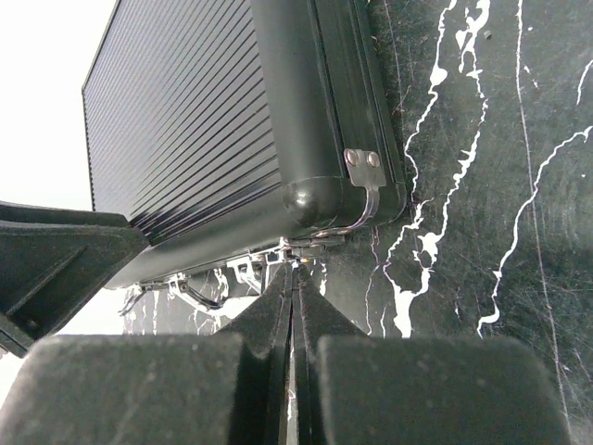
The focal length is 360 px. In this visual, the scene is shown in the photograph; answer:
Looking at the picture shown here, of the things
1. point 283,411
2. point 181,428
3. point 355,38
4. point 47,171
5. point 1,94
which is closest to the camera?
point 181,428

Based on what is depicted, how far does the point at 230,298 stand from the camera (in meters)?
0.28

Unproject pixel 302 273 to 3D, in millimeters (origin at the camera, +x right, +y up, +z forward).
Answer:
(2, -17, 131)

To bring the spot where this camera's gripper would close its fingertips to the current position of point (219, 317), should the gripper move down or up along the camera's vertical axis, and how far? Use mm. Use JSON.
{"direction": "down", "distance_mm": 54}

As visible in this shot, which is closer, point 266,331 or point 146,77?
point 266,331

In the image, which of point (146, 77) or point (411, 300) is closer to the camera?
point (411, 300)

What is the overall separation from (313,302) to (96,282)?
160mm

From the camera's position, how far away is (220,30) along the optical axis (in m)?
0.15

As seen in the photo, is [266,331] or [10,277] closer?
[266,331]

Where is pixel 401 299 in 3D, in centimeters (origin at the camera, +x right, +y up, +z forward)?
(4.8, -3.4, 16.6)

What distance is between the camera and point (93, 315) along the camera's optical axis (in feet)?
1.65

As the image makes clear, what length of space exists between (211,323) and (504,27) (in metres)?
0.28

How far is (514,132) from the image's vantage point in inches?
5.02

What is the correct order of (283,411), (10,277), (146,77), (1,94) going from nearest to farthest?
(283,411)
(10,277)
(146,77)
(1,94)

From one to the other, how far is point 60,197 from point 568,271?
515mm

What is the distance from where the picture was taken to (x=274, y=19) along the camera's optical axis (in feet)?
0.43

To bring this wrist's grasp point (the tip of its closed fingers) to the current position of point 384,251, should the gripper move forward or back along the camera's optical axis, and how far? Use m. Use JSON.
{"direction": "forward", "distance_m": 0.023}

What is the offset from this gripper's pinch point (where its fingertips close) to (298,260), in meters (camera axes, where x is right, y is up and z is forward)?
(0.002, 0.004, 0.015)

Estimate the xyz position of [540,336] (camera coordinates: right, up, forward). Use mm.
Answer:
(84, -38, 124)

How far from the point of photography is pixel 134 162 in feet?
0.80

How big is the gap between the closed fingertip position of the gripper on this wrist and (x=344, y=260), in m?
0.05

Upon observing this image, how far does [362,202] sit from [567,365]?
8.6 centimetres

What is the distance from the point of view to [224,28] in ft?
0.50

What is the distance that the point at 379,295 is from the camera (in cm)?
17.5

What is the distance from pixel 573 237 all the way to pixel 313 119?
0.09 m

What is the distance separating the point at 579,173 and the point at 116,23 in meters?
0.30

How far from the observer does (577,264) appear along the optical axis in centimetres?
11.5
